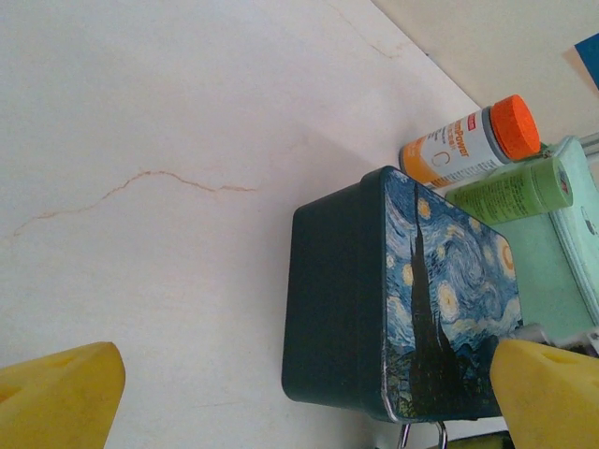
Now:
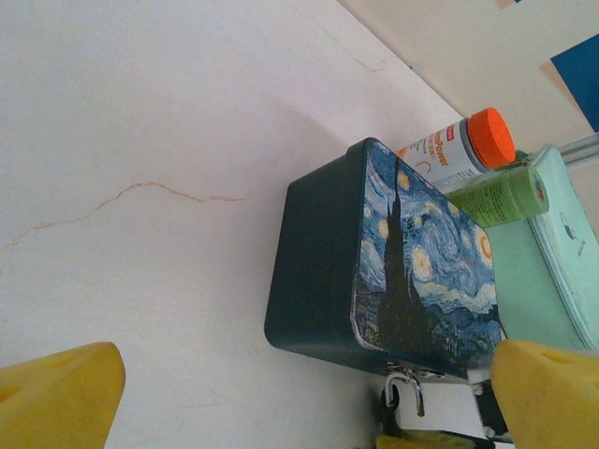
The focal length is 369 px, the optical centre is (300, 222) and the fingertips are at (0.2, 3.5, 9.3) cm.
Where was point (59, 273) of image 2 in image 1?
[63, 266]
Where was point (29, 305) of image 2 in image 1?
[32, 299]
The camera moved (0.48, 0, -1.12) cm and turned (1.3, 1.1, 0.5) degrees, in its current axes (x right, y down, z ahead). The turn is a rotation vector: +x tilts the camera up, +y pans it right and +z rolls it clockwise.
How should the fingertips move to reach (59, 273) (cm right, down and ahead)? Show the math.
Match in image 1: (63, 266)
Lens distortion: small
With the camera's turn undone = (63, 266) rotated by (-1.3, -1.1, -0.5) degrees = (53, 277)
Parallax in x = 53 - 59 = -6 px, too small to triangulate
Depth ~ 16.4 cm
Right of the camera = (x - centre x) * depth / focal length = (59 - 300) * 16.4 / 369 = -10.7 cm
Down from the camera = (y - centre y) * depth / focal length = (273 - 222) * 16.4 / 369 = 2.3 cm
From the fingertips = (right, down, depth) - fingertips = (-10.7, 2.3, 16.4) - (0.2, 3.5, 9.3) = (-10.9, -1.2, 7.1) cm
Between the fingers? no
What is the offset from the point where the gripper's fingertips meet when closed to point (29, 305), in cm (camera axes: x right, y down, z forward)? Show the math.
Match in image 1: (32, 299)
Lens distortion: small, but the point shifts too little to triangulate reliably
Depth ~ 15.4 cm
Right of the camera ~ -11.5 cm
Down from the camera ~ 3.5 cm
From the fingertips = (right, down, depth) - fingertips = (-11.5, 3.5, 15.4) - (0.2, 3.5, 9.3) = (-11.7, 0.0, 6.1) cm
Between the fingers? no
